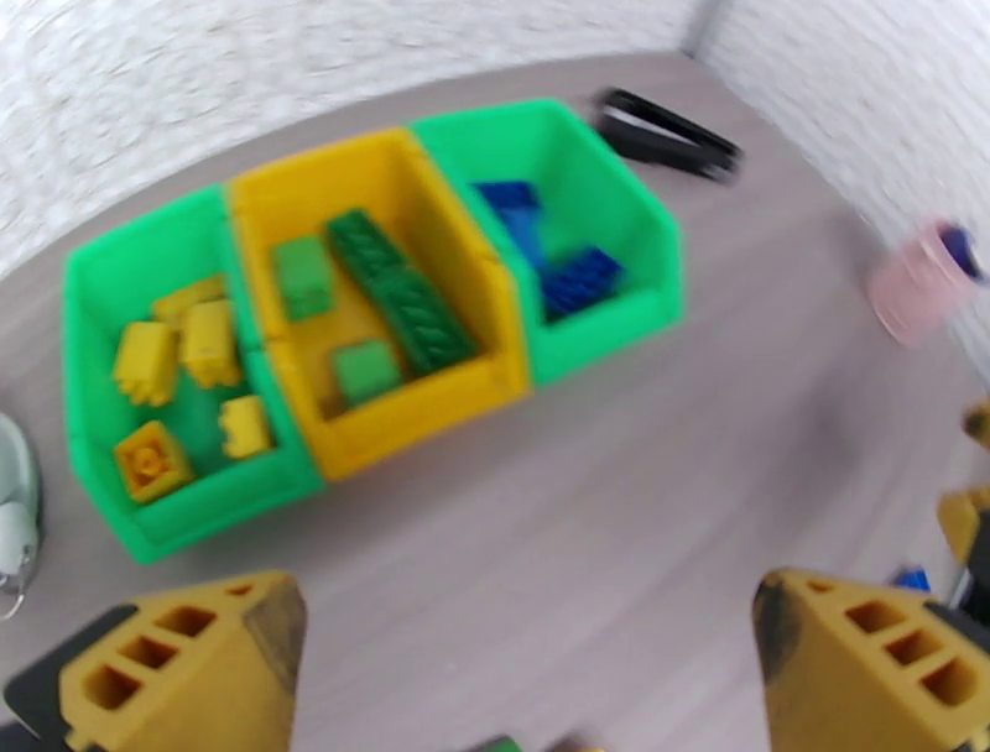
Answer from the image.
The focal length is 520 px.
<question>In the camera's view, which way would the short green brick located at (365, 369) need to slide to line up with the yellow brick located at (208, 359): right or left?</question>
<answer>left</answer>
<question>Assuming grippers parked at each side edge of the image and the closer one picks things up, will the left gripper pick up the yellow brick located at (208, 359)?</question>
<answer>yes</answer>
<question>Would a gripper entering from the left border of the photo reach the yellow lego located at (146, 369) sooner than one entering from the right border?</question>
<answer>yes</answer>
